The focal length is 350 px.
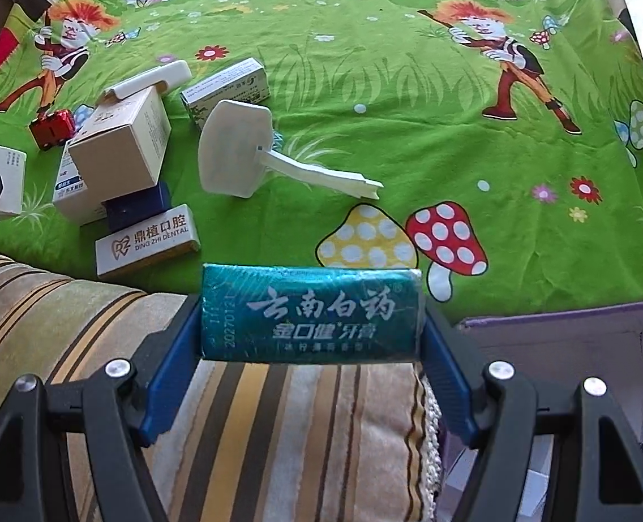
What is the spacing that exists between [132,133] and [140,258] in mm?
83

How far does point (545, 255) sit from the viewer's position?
217 millimetres

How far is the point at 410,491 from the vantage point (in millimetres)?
129

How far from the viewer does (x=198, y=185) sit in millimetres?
253

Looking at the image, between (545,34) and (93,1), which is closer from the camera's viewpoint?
(545,34)

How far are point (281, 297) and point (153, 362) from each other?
0.042 metres

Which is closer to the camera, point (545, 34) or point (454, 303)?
point (454, 303)

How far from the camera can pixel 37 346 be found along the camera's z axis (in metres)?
0.136

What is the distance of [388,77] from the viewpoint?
0.291m

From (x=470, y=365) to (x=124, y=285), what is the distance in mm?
227

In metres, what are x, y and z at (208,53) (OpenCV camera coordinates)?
(-0.127, -0.228, 0.323)

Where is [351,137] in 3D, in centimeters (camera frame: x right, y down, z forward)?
(2.4, -9.7, 26.3)

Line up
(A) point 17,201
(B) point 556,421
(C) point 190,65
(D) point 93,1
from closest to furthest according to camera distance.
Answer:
(B) point 556,421, (A) point 17,201, (C) point 190,65, (D) point 93,1

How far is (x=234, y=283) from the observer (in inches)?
4.05

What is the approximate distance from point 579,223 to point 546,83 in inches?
7.18

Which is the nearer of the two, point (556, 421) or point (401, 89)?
point (556, 421)

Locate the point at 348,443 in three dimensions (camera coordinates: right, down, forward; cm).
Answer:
(1.1, 7.6, 13.0)

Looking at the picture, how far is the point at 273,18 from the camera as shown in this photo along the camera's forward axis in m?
0.347

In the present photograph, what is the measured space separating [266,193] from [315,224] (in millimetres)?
44

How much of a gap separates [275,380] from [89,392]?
88 mm

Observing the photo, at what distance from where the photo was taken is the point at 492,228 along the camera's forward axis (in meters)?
0.229

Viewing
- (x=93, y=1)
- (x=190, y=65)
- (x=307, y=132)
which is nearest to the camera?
(x=307, y=132)

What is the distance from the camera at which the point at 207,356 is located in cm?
10.1
